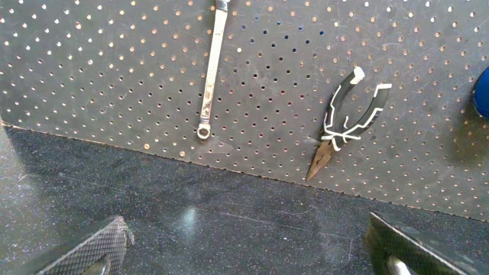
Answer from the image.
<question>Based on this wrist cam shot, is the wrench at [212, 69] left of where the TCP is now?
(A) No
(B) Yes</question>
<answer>(B) Yes</answer>
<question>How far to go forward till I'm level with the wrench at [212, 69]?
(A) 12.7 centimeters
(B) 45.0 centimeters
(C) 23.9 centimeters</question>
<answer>(C) 23.9 centimeters</answer>
